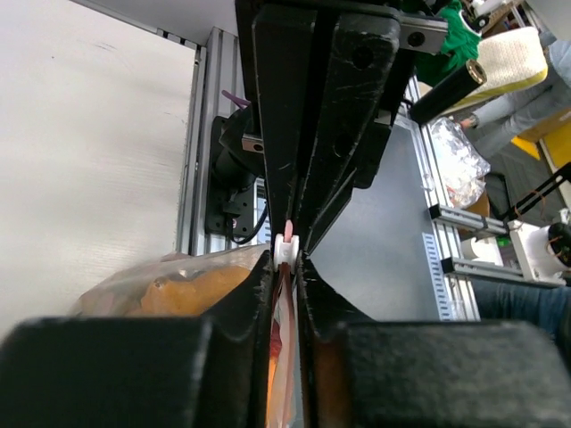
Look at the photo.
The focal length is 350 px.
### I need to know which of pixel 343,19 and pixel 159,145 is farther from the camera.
Pixel 159,145

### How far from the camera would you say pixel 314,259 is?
55.5 cm

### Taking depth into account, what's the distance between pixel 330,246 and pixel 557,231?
59.9 cm

